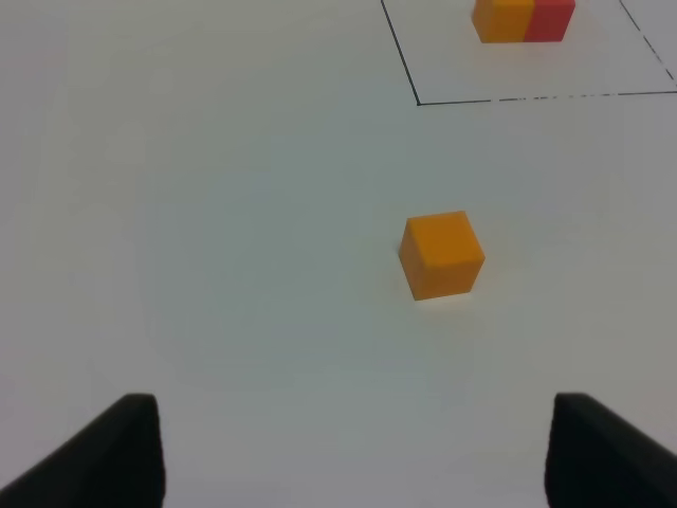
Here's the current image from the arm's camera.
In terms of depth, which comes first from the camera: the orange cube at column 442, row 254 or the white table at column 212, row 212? orange cube
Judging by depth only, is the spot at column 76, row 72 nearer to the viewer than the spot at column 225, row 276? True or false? false
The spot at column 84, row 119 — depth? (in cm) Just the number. 42.9
